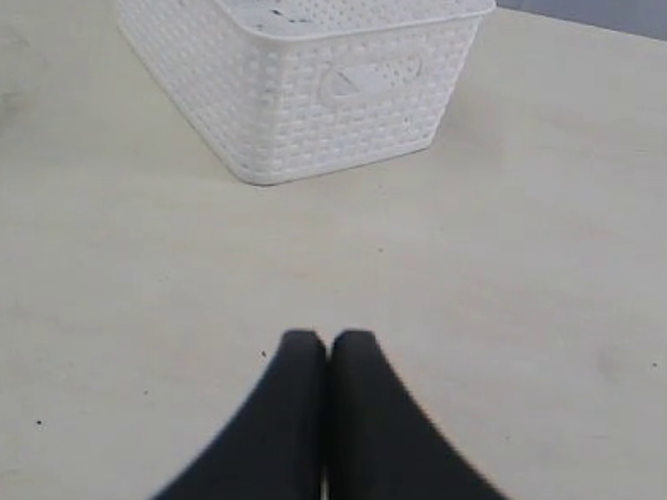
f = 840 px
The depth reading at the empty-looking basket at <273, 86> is 0.378 m.
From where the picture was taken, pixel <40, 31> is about 0.505 m away.
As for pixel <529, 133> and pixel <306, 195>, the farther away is pixel <529, 133>.
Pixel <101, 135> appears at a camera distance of 0.437 m.
